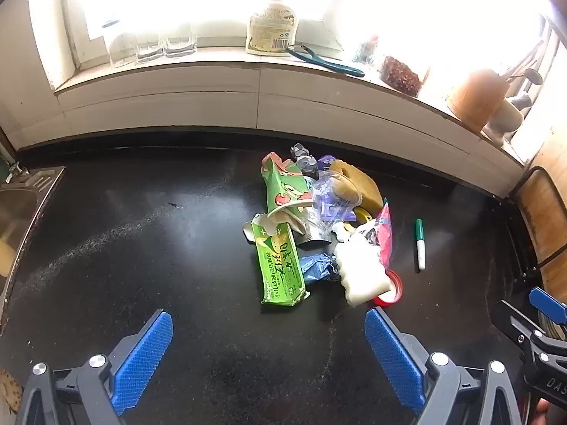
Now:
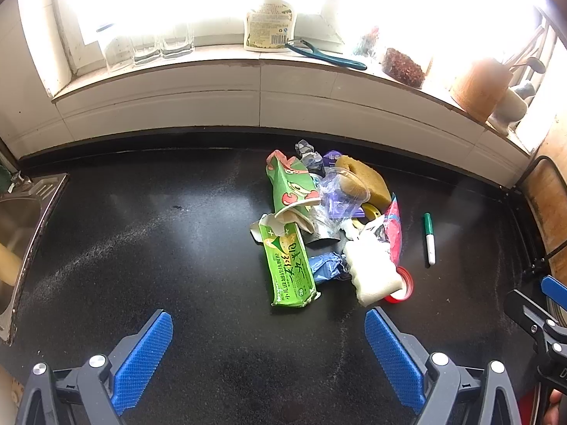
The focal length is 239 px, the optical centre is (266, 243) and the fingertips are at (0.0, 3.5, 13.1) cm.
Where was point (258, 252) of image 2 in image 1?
[250, 251]
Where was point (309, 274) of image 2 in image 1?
[299, 273]
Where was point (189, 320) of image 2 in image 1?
[179, 315]
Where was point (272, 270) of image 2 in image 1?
[263, 268]
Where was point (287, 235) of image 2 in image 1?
[279, 235]
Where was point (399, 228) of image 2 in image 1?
[390, 232]
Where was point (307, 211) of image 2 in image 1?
[299, 212]
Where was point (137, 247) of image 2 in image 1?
[131, 241]
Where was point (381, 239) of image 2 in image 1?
[371, 242]
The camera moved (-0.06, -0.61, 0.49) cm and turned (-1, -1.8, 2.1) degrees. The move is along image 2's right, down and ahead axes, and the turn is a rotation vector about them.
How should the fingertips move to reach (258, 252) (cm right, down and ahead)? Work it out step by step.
Same point in image 1: (250, 251)
Lens distortion: small
Corrected for the turn = (250, 251) rotated by (1, 1.8, -2.1) degrees = (258, 247)
Disparity in y = 247 - 252 = -5 px, too small to triangulate
Depth by eye ~ 31.8 cm
Right of the camera = (x - centre x) * depth / focal length = (258 - 266) * 31.8 / 239 = -1.1 cm
Down from the camera = (y - centre y) * depth / focal length = (252 - 243) * 31.8 / 239 = 1.2 cm
From the fingertips = (right, down, depth) - fingertips = (-1.1, 1.2, 31.8) - (0.0, 3.5, 13.1) = (-1.1, -2.3, 18.7) cm
Between the fingers? no
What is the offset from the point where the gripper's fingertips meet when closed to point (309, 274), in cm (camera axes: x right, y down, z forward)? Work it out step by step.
Same point in image 1: (299, 273)
Lens distortion: small
Corrected for the turn = (299, 273) rotated by (1, 1.8, -2.1) degrees = (308, 268)
Disparity in y = 268 - 274 = -6 px, too small to triangulate
Depth by eye ~ 26.6 cm
Right of the camera = (x - centre x) * depth / focal length = (309 - 266) * 26.6 / 239 = 4.8 cm
Down from the camera = (y - centre y) * depth / focal length = (274 - 243) * 26.6 / 239 = 3.5 cm
From the fingertips = (right, down, depth) - fingertips = (4.8, 3.5, 26.6) - (0.0, 3.5, 13.1) = (4.8, 0.0, 13.5) cm
Between the fingers? no
